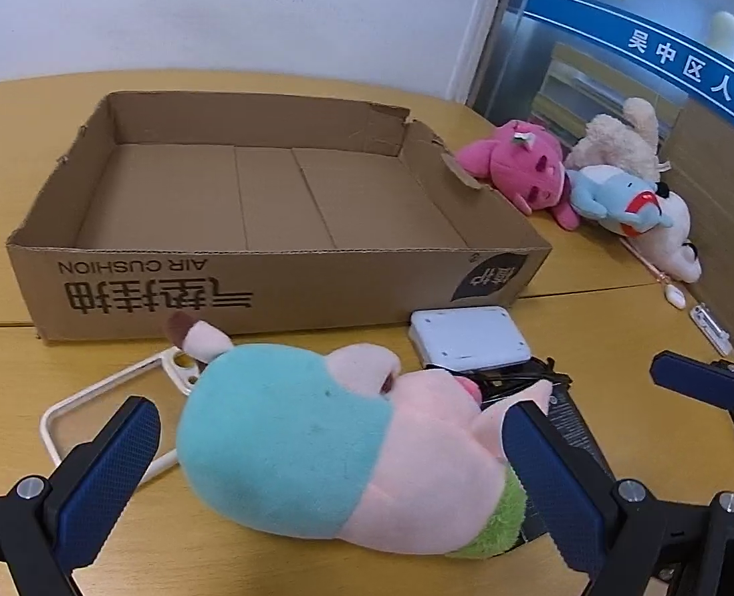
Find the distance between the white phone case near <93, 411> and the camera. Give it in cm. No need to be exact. approximately 22 centimeters
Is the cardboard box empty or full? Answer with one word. Empty
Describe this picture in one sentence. Dark gripper fingers reach toward a plush toy lying on a wooden table, with a shallow cardboard box, more soft toys and a few small objects around it.
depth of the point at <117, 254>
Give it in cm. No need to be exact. approximately 22 centimeters
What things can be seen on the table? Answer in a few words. Cardboard box, plush toys, phone case, white rectangular device, black cable
